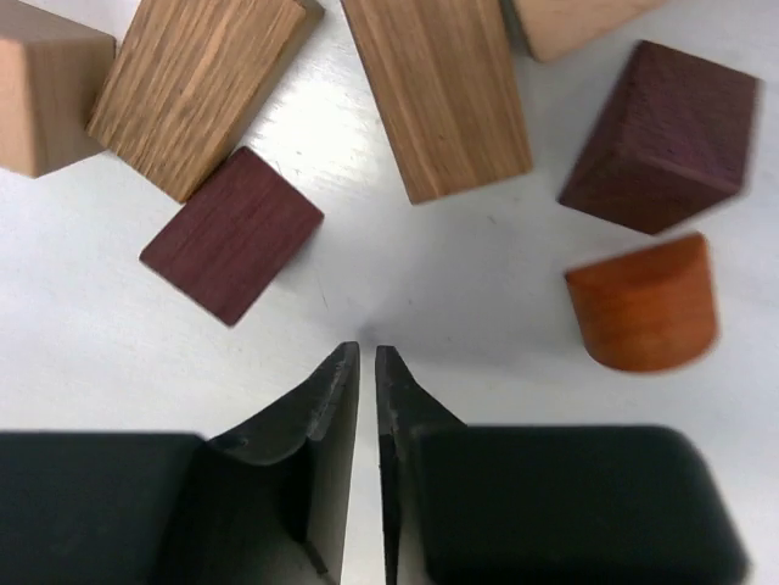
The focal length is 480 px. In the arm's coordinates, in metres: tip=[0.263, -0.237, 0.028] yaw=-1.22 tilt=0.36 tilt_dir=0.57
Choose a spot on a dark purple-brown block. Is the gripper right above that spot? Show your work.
Dark purple-brown block: pixel (665, 134)
Spot straight below the gripper: (370, 336)
Error right in the image ≈ 0.065 m
Error up in the image ≈ 0.070 m
Image right, in the arm's axes = (cos(yaw), sin(yaw)) = (cos(-1.22), sin(-1.22)) = (0.344, -0.939)
Image up, in the arm's axes = (-sin(yaw), cos(yaw)) = (0.939, 0.344)
Move = error right * image right + error up * image up = 0.065 * (0.344, -0.939) + 0.070 * (0.939, 0.344) = (0.088, -0.037) m
Target = tip + move = (0.263, -0.237) + (0.088, -0.037) = (0.351, -0.274) m
Distance to move = sqrt(0.088^2 + (-0.037)^2) = 0.095 m
Lined up (within 0.02 m)? 0.095 >= 0.02, so no
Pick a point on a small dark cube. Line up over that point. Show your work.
Small dark cube: pixel (231, 234)
Spot straight below the gripper: (370, 336)
Error right in the image ≈ -0.036 m
Error up in the image ≈ 0.041 m
Image right, in the arm's axes = (cos(yaw), sin(yaw)) = (cos(-1.22), sin(-1.22)) = (0.344, -0.939)
Image up, in the arm's axes = (-sin(yaw), cos(yaw)) = (0.939, 0.344)
Move = error right * image right + error up * image up = -0.036 * (0.344, -0.939) + 0.041 * (0.939, 0.344) = (0.026, 0.048) m
Target = tip + move = (0.263, -0.237) + (0.026, 0.048) = (0.289, -0.189) m
Distance to move = sqrt(0.026^2 + 0.048^2) = 0.055 m
Lined up before moving (within 0.02 m)? 0.055 >= 0.02, so no
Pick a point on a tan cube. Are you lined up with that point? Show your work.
Tan cube: pixel (37, 85)
Spot straight below the gripper: (370, 336)
Error right in the image ≈ -0.068 m
Error up in the image ≈ 0.078 m
Image right, in the arm's axes = (cos(yaw), sin(yaw)) = (cos(-1.22), sin(-1.22)) = (0.344, -0.939)
Image up, in the arm's axes = (-sin(yaw), cos(yaw)) = (0.939, 0.344)
Move = error right * image right + error up * image up = -0.068 * (0.344, -0.939) + 0.078 * (0.939, 0.344) = (0.050, 0.091) m
Target = tip + move = (0.263, -0.237) + (0.050, 0.091) = (0.313, -0.146) m
Distance to move = sqrt(0.050^2 + 0.091^2) = 0.104 m
Lined up (within 0.02 m)? 0.104 >= 0.02, so no
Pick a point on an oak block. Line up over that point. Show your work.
Oak block: pixel (195, 85)
Spot straight below the gripper: (370, 336)
Error right in the image ≈ -0.039 m
Error up in the image ≈ 0.078 m
Image right, in the arm's axes = (cos(yaw), sin(yaw)) = (cos(-1.22), sin(-1.22)) = (0.344, -0.939)
Image up, in the arm's axes = (-sin(yaw), cos(yaw)) = (0.939, 0.344)
Move = error right * image right + error up * image up = -0.039 * (0.344, -0.939) + 0.078 * (0.939, 0.344) = (0.060, 0.063) m
Target = tip + move = (0.263, -0.237) + (0.060, 0.063) = (0.323, -0.174) m
Distance to move = sqrt(0.060^2 + 0.063^2) = 0.087 m
Lined up before moving (within 0.02 m)? 0.087 >= 0.02, so no
